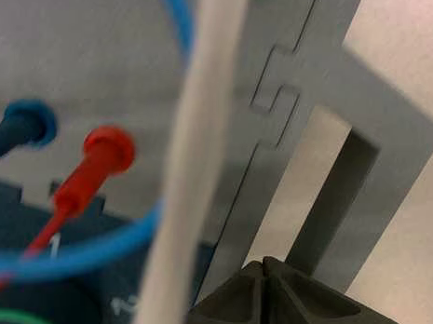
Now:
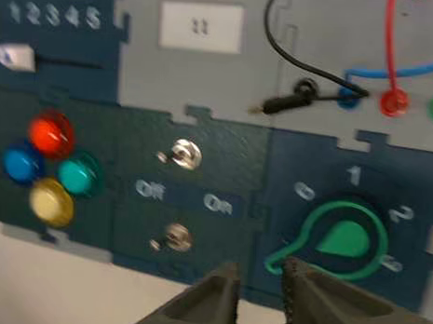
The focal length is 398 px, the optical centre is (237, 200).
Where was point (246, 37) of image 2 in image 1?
out of view
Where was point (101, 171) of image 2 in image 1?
out of view
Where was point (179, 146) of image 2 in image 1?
out of view
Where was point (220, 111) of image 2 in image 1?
out of view
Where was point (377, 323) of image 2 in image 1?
on the gripper
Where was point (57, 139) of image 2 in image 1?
out of view
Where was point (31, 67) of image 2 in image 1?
out of view
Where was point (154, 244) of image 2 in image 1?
out of view
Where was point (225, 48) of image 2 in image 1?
out of view
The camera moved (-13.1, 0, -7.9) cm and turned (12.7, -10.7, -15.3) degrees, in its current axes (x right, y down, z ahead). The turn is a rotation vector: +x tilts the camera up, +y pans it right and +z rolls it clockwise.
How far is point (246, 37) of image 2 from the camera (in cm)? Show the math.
Same point in image 1: out of view, so can't triangulate
Depth by eye ≈ 22.2 cm
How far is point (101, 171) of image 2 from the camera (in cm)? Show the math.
Same point in image 1: out of view, so can't triangulate
Depth by eye ≈ 26.7 cm
